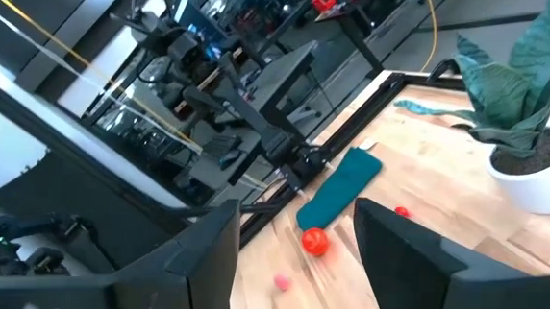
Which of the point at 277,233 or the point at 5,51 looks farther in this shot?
the point at 5,51

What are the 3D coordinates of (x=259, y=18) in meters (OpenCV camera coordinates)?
(-0.186, -1.582, 3.624)

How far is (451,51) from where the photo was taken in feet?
7.875

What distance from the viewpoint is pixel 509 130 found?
343mm

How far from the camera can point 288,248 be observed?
725mm

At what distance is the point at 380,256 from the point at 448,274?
0.029 m

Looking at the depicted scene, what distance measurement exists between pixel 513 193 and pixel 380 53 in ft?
10.861

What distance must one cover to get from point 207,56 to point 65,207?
291.2cm

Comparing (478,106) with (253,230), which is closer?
(478,106)

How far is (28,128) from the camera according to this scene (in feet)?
2.224

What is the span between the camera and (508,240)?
398 mm

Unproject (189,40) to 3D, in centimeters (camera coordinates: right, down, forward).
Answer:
(-15.3, -20.4, 55.7)

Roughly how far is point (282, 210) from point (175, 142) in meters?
3.137

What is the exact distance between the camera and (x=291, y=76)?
4.364 feet

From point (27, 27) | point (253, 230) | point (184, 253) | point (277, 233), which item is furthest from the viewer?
point (27, 27)

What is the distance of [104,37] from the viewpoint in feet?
10.691

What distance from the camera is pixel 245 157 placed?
4.017 ft

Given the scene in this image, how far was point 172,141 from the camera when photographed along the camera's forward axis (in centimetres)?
372.7

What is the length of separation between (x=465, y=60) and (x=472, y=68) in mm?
13

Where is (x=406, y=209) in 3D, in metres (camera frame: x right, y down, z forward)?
(0.231, 0.097, 0.548)

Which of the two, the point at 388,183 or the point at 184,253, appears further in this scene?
the point at 388,183

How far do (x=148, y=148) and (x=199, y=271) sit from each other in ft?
12.891

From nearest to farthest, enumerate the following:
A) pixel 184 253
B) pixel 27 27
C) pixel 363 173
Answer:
pixel 184 253
pixel 363 173
pixel 27 27
